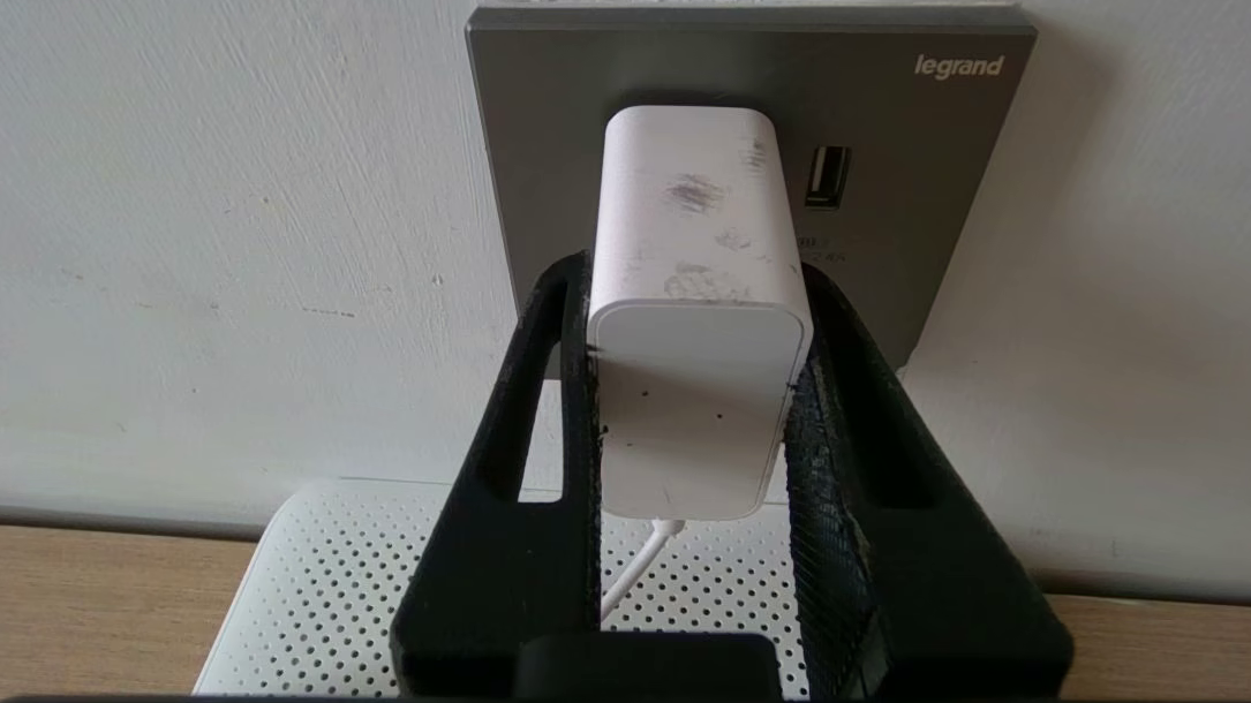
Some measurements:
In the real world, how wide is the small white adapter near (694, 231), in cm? I'd put it at 2.9 cm.
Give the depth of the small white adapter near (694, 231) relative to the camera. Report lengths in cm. 10.5 cm or so.
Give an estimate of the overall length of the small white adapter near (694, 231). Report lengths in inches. Around 2.8 in, longest side.
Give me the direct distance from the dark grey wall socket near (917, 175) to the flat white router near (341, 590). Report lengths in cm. Estimated: 19.9 cm.
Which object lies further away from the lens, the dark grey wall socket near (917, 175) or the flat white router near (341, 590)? The more distant is the flat white router.
